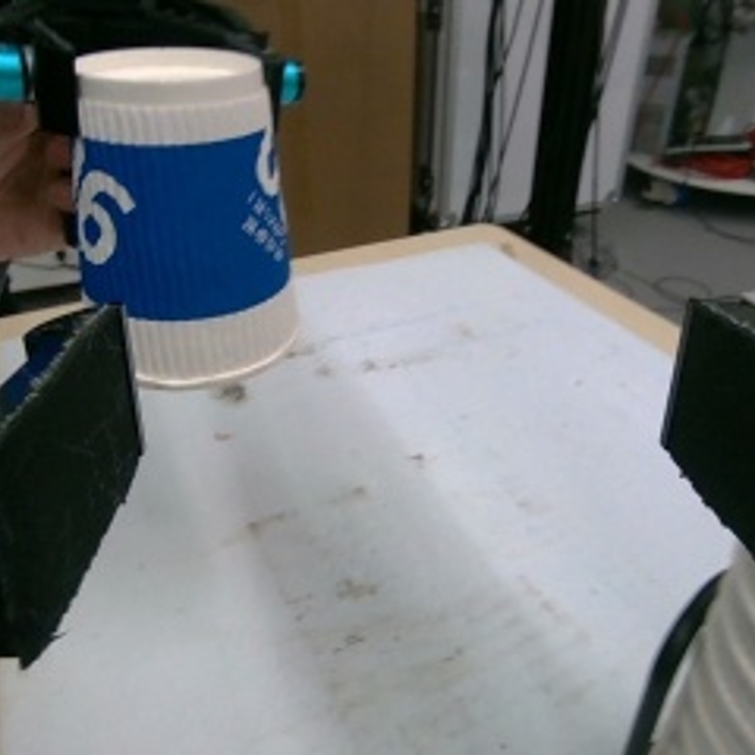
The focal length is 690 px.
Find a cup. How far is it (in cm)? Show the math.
Location: (180, 202)
Endpoints: (76, 227), (282, 203)
Size in the image = √((282 - 76)² + (227 - 203)²) = 207 px
Actual size ≈ 6.3 cm
Depth = focal length × actual size / size in the image = 690 × 6.3 / 207 = 21.0 cm
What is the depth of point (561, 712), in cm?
30.2
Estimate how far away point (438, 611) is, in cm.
35.0
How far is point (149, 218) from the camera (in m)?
0.197
